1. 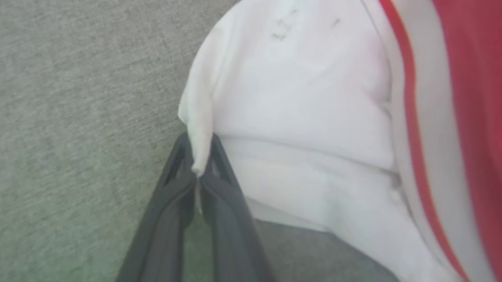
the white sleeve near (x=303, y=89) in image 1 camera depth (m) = 0.104
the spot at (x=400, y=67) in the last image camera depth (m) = 0.111
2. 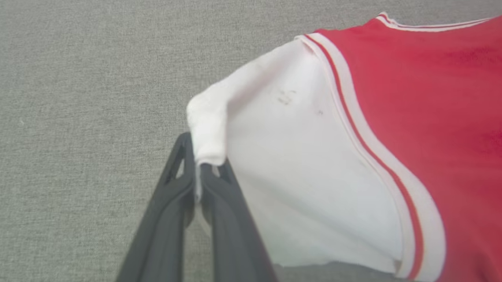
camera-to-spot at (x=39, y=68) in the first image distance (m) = 0.097
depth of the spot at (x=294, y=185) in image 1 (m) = 0.100
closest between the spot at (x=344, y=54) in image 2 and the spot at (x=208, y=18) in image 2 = spot at (x=344, y=54) in image 2
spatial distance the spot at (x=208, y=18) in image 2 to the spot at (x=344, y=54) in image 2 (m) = 0.118
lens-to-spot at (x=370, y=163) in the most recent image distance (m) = 0.167
